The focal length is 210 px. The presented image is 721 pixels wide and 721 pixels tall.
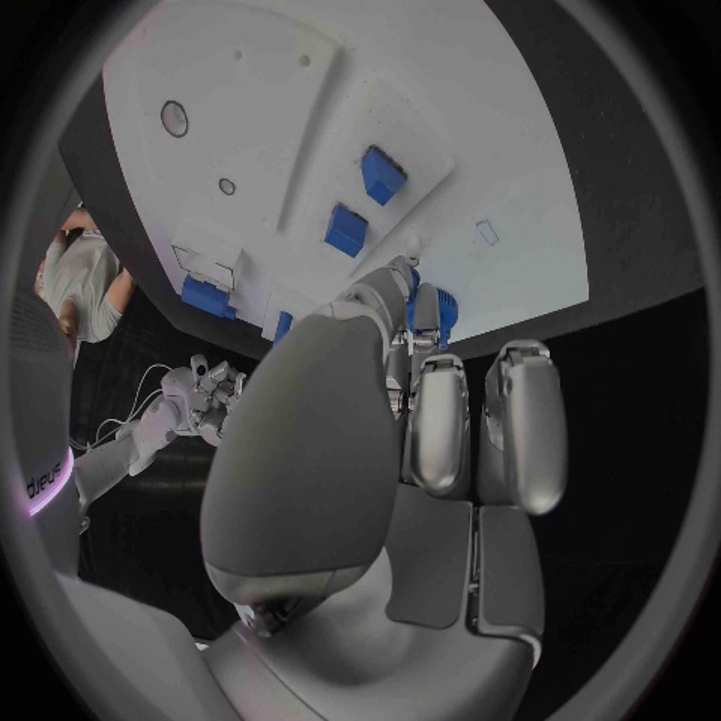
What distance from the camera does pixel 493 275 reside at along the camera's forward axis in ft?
0.439

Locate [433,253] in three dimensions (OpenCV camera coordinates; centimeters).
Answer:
(5.1, -6.3, 13.3)

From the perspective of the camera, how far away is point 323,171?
9.1 cm

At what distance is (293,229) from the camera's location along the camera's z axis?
0.445 feet

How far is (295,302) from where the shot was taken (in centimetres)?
21.3

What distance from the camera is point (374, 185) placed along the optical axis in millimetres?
76

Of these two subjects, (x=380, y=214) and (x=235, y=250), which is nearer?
(x=380, y=214)

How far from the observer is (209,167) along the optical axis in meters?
0.081

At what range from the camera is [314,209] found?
11.1 centimetres

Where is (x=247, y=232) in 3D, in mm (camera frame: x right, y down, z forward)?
(-95, -86, 140)

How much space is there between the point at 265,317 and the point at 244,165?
0.637ft

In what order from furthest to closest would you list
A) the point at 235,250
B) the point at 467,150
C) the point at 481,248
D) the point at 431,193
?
the point at 235,250 > the point at 481,248 > the point at 431,193 > the point at 467,150

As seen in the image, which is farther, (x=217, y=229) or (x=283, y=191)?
(x=217, y=229)

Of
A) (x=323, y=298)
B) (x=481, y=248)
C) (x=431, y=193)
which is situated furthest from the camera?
(x=323, y=298)

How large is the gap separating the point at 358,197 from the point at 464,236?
0.071m

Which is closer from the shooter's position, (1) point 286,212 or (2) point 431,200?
(2) point 431,200

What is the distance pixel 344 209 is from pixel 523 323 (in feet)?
0.650

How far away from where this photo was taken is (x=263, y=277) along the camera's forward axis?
0.195m

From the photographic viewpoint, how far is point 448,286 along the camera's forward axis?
15.9cm

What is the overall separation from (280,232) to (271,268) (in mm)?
49

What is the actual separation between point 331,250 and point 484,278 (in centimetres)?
12.1

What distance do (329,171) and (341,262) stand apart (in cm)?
6.4

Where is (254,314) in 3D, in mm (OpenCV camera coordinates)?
(-163, -57, 280)
